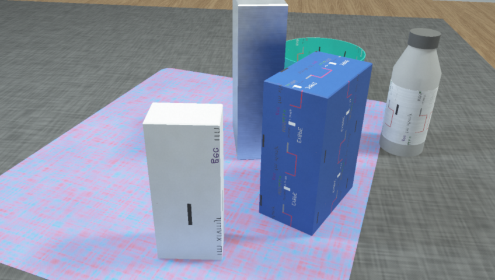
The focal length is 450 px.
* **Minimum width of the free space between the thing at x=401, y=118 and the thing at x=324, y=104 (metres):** 0.087 m
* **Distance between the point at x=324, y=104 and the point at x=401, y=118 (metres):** 0.192 m
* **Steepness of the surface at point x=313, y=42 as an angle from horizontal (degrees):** 84°
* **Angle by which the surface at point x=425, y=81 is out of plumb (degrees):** 0°
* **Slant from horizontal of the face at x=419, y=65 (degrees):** 67°
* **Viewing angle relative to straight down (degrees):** 60°
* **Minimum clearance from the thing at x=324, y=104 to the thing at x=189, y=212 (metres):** 0.041 m
